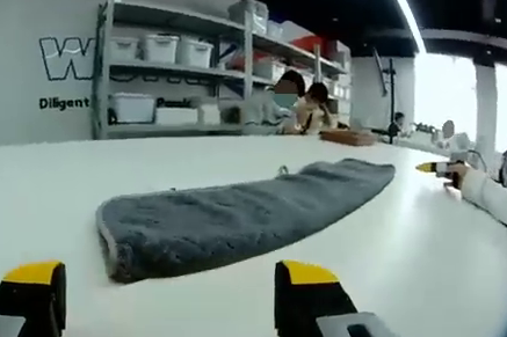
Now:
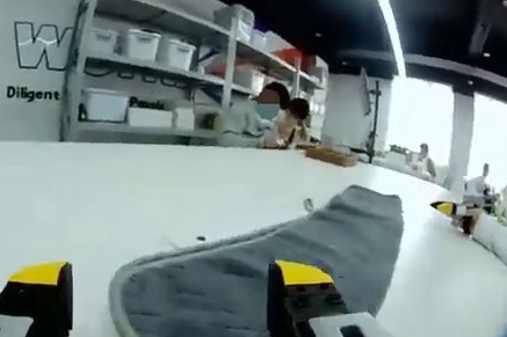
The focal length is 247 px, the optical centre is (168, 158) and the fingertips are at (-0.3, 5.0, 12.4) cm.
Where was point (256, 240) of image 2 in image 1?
[215, 190]
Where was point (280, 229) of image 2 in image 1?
[240, 184]
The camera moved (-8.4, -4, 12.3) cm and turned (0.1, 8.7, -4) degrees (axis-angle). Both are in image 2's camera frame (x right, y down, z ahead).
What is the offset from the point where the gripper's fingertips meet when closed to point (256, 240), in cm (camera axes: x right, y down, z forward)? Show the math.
Same point in image 1: (215, 190)
Lens distortion: too large to triangulate
Depth ≈ 24.8 cm
Right of the camera ≈ 9.7 cm
Down from the camera ≈ 9.0 cm
Offset = (right, down, depth) − fingertips = (9.7, 9.0, 24.8) − (-0.3, 5.0, 12.4) = (10.0, 4.0, 12.4) cm
Between the fingers? no
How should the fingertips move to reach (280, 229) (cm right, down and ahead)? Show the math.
Same point in image 1: (240, 184)
Lens distortion: too large to triangulate
Depth ≈ 28.0 cm
Right of the camera ≈ 14.1 cm
Down from the camera ≈ 9.0 cm
Offset = (right, down, depth) − fingertips = (14.1, 9.0, 28.0) − (-0.3, 5.0, 12.4) = (14.4, 4.0, 15.6) cm
Between the fingers? no
